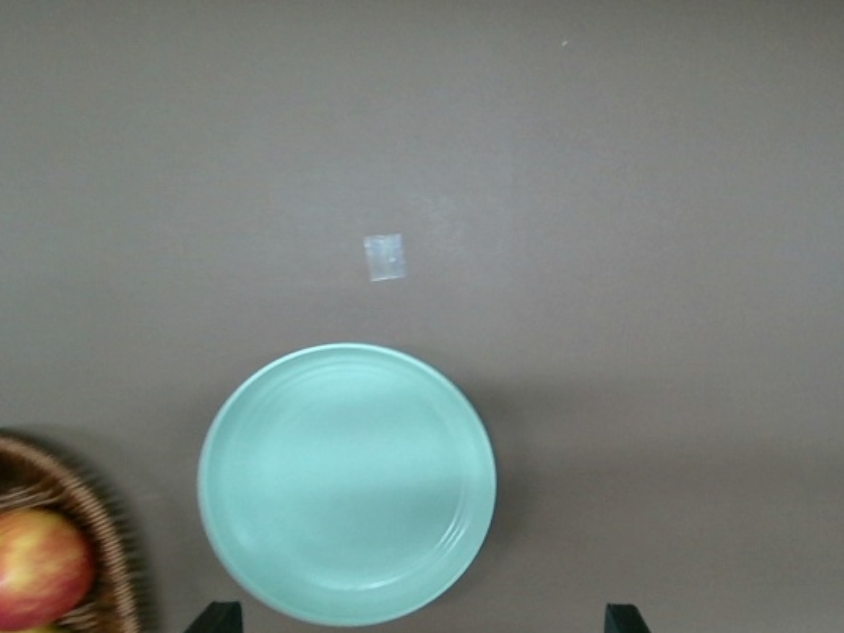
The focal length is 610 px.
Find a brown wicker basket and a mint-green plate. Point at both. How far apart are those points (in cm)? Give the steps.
Brown wicker basket: pixel (33, 474), depth ≈ 40.0 cm
Mint-green plate: pixel (349, 482), depth ≈ 43.3 cm
Offset across the image ≈ 20.3 cm
Depth offset = 43.3 - 40.0 = 3.3 cm
Straight-line distance = √(offset across the image² + depth offset²) = √(20.3² + 3.3²) = 20.6 cm
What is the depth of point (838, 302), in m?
0.44
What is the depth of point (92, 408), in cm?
41.9
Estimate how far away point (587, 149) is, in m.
0.42
